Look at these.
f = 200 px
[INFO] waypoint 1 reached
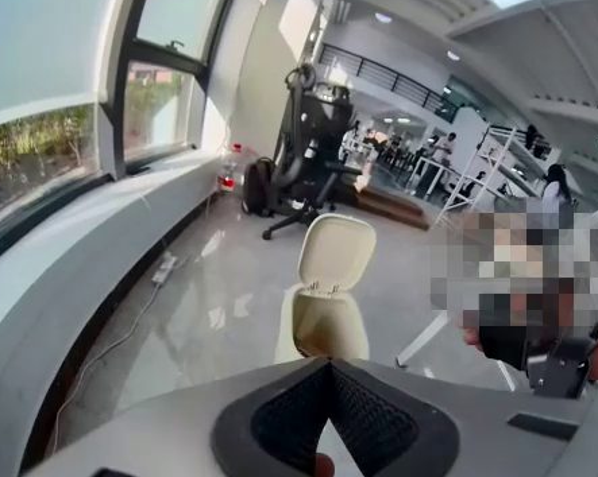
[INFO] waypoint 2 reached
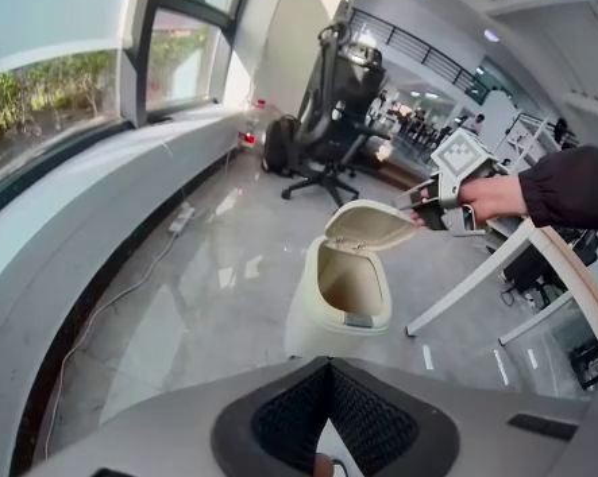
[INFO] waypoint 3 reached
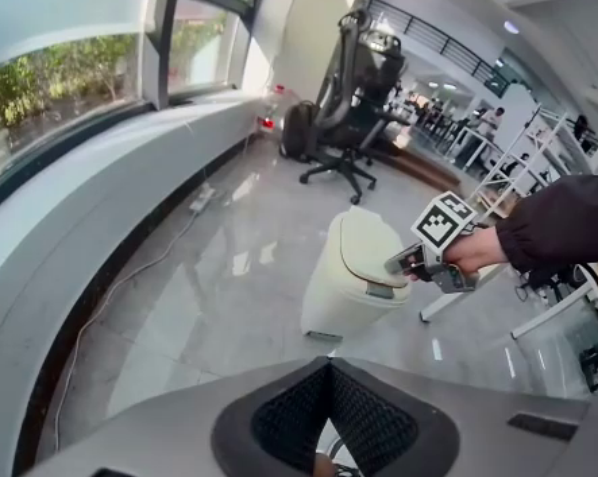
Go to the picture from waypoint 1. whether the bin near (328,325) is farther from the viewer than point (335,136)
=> no
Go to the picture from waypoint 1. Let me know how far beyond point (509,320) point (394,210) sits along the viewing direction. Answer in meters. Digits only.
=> 2.46
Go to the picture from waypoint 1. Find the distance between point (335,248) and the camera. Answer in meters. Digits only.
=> 0.54
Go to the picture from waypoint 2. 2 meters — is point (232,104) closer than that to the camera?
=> yes
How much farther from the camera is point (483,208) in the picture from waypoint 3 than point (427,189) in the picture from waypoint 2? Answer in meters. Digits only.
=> 2.15
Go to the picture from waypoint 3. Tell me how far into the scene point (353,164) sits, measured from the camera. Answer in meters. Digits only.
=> 1.50
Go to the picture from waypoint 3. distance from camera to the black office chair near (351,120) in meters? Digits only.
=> 1.12
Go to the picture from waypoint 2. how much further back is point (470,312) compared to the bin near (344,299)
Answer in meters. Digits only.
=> 0.35
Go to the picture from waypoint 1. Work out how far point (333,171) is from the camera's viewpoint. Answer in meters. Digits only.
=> 1.14
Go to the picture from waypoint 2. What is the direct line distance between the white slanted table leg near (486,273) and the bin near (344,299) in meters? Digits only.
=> 0.52
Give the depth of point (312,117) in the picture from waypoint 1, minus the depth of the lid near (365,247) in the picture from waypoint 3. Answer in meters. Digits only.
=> 1.08
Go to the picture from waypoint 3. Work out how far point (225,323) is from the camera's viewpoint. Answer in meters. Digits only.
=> 0.65
